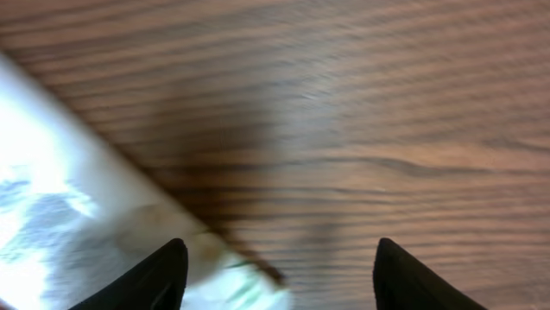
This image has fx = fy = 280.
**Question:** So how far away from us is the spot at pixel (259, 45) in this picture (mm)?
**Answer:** 121 mm

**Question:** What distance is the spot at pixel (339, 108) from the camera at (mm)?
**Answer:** 125 mm

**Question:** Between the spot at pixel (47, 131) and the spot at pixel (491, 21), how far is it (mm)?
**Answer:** 203 mm

